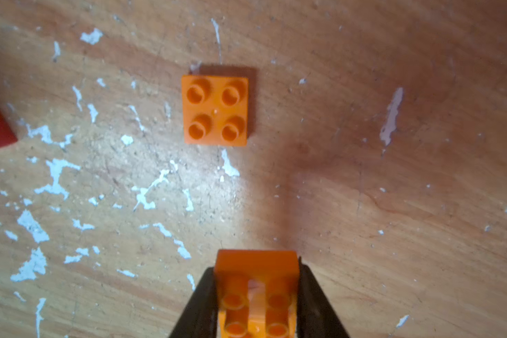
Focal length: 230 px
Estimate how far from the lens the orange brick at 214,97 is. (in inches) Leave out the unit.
4
